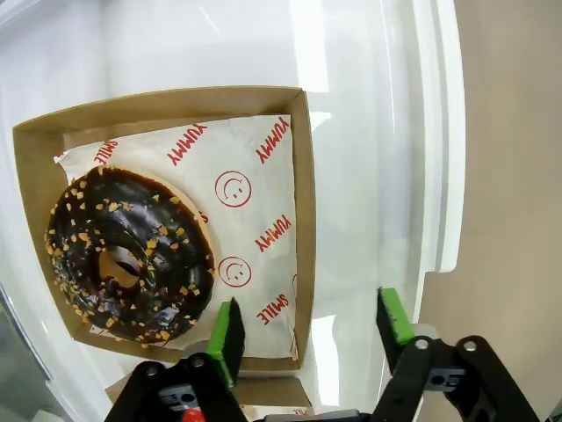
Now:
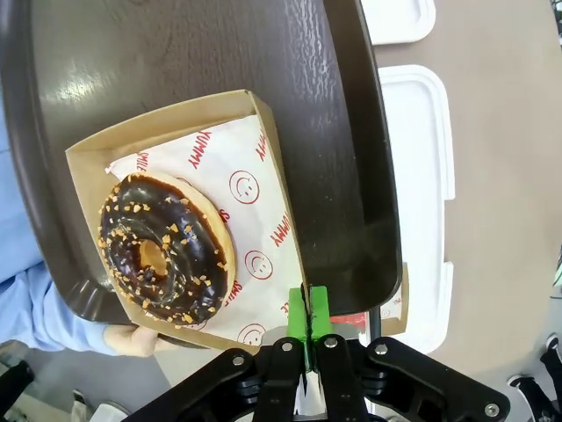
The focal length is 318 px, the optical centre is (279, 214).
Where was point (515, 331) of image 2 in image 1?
out of view
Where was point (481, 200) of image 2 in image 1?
[506, 263]
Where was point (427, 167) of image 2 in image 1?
[382, 175]
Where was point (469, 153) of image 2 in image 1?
[496, 147]
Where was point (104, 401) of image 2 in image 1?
[40, 404]
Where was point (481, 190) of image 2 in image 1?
[510, 240]
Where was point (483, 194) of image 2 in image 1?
[512, 250]
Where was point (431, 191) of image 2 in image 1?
[390, 241]
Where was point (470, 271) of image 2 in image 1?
hidden
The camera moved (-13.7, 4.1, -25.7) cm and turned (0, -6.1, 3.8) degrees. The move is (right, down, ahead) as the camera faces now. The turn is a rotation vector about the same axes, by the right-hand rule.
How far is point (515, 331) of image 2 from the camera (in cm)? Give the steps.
In image 1: out of view, so can't triangulate
Depth ≈ 47.2 cm
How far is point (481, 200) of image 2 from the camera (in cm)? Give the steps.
In image 1: (506, 263)
Lens distortion: too large to triangulate
Depth ≈ 40.4 cm
